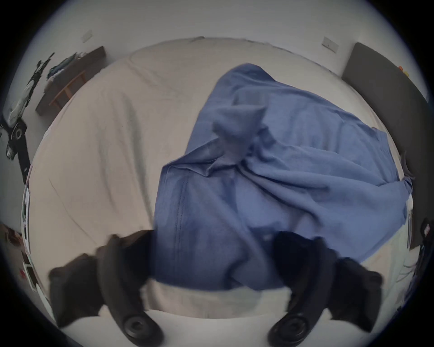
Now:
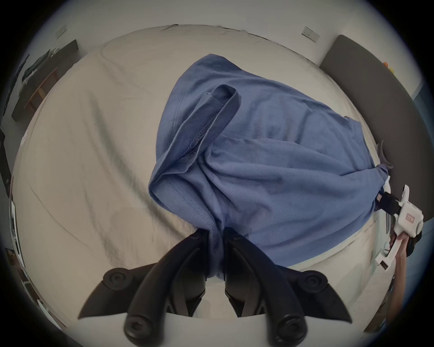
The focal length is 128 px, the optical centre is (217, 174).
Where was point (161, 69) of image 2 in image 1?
[195, 75]
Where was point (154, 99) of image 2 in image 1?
[193, 101]
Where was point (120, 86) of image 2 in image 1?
[153, 87]
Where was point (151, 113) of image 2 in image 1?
[190, 115]
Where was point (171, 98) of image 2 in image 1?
[211, 101]
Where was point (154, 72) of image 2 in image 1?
[188, 76]
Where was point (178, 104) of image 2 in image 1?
[219, 107]
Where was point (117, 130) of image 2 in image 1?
[151, 129]
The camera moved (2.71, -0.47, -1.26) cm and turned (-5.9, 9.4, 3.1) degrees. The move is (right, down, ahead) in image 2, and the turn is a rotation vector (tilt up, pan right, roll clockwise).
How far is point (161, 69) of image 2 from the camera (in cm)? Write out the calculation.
In image 1: (195, 75)
Lens distortion: too large to triangulate
Depth by eye ≈ 18.3 cm
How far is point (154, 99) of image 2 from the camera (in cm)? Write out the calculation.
In image 1: (193, 101)
Lens distortion: too large to triangulate
Depth by eye ≈ 15.1 cm
